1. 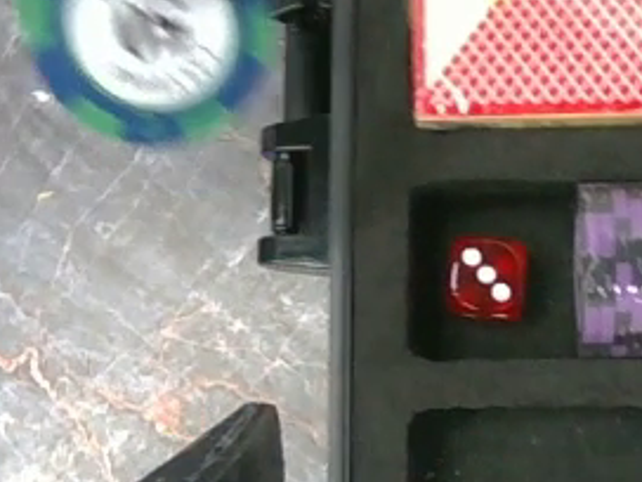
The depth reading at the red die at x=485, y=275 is 23.4 cm.
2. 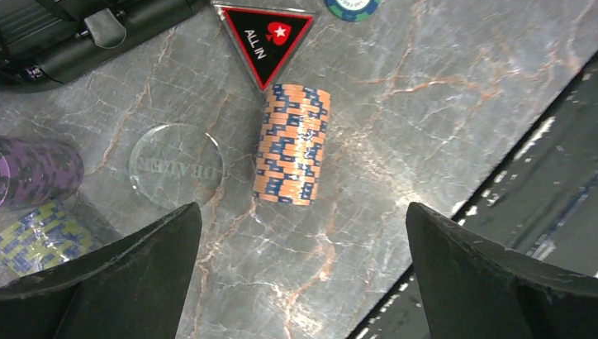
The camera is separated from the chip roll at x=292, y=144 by 20.1 cm.
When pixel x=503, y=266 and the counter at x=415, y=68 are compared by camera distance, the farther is the counter at x=415, y=68.
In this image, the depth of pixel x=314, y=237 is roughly 24.5 cm.
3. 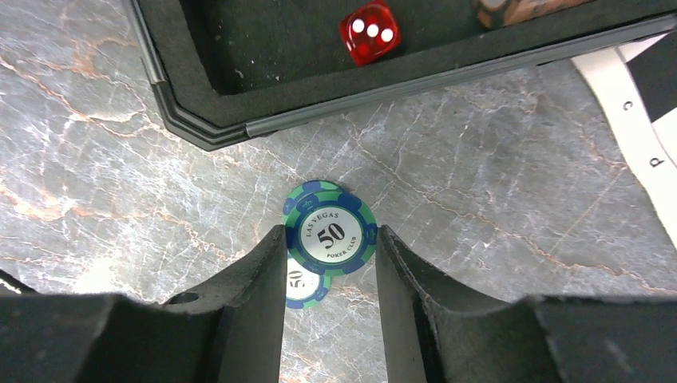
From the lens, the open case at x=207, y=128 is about 12.1 cm away.
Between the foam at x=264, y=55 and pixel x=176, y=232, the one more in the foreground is the foam at x=264, y=55.
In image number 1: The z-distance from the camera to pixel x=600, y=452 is 23.9 cm.
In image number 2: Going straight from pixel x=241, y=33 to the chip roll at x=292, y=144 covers 8.3 cm.
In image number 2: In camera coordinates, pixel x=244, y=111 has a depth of 23.6 cm.
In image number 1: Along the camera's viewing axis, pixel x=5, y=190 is 33.1 cm out.
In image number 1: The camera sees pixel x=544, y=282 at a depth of 24.3 cm.
